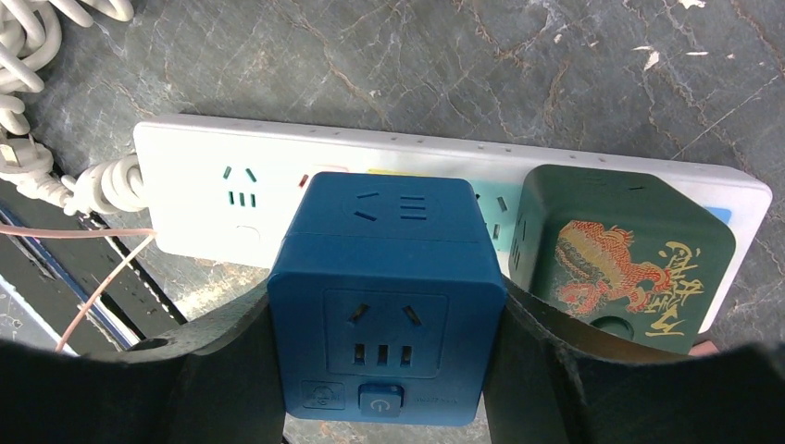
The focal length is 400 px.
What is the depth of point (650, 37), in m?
0.173
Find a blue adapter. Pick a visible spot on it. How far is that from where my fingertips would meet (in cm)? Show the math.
Where the fingertips would meet: at (386, 268), depth ≈ 15.0 cm
Blue adapter: at (385, 286), depth ≈ 9.7 cm
Ahead = object depth − fingertip depth = 9.7 − 15.0 = -5.3 cm
Right of the fingertips ≈ 0.0 cm
Down from the fingertips ≈ -0.2 cm
Total distance = √(ahead² + right² + down²) = √((-5.3)² + 0.0² + (-0.2)²) = 5.3 cm
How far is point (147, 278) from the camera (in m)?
0.291
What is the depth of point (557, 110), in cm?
19.2
